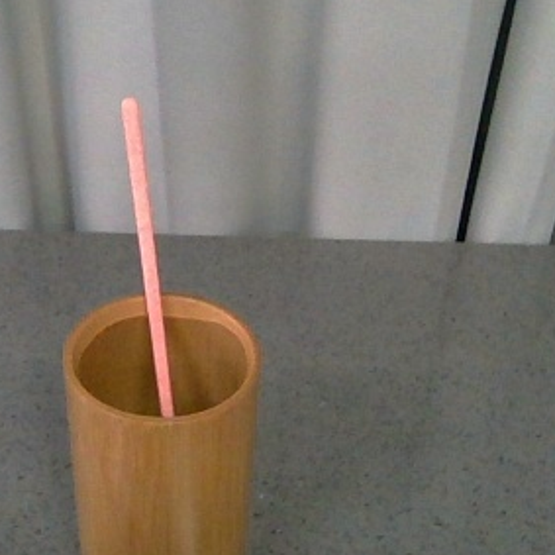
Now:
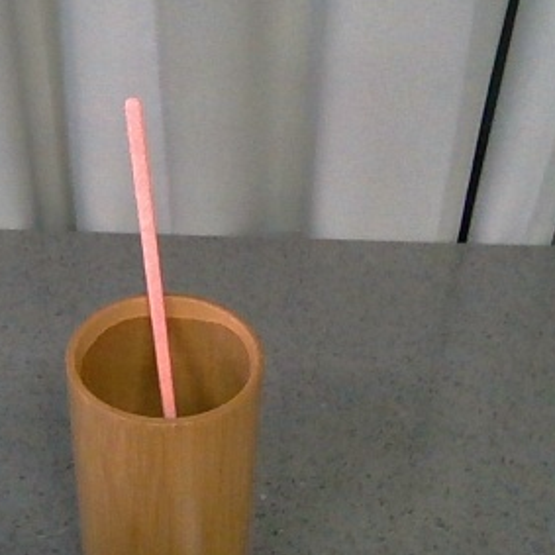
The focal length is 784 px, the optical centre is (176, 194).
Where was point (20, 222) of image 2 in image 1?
[19, 222]
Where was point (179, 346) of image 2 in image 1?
[177, 345]
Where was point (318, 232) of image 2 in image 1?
[316, 231]
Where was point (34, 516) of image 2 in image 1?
[32, 516]
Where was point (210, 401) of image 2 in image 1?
[208, 400]
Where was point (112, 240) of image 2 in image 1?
[110, 239]
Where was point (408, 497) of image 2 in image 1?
[406, 495]
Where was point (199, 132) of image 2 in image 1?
[197, 132]
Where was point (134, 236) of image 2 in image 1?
[132, 235]
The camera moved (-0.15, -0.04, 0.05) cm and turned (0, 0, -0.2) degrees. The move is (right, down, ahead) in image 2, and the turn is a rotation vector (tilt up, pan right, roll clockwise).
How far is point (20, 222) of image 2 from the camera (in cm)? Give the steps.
In image 1: (19, 222)
Lens distortion: small
Corrected for the turn = (19, 222) rotated by (0, 0, 0.2) degrees = (19, 221)
Shift in x = 19 − 20 = -1 px, too small to triangulate
Depth ≈ 67.1 cm
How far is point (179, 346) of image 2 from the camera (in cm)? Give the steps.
In image 1: (177, 345)
Lens distortion: small
Corrected for the turn = (177, 345) rotated by (0, 0, 0.2) degrees = (176, 345)
Shift in x = 176 − 179 = -3 px, too small to triangulate
Depth ≈ 35.9 cm
